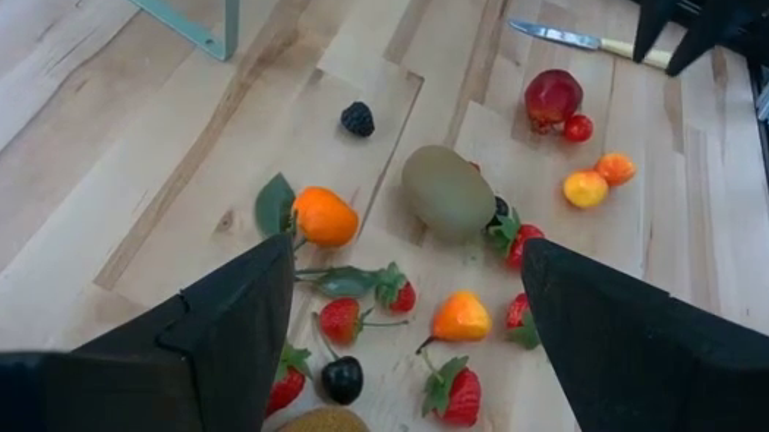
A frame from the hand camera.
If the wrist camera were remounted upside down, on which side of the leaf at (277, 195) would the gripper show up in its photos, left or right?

left

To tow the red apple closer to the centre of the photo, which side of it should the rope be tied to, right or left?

left

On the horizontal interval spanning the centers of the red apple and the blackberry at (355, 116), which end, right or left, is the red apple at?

right

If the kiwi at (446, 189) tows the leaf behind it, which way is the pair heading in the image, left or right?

right

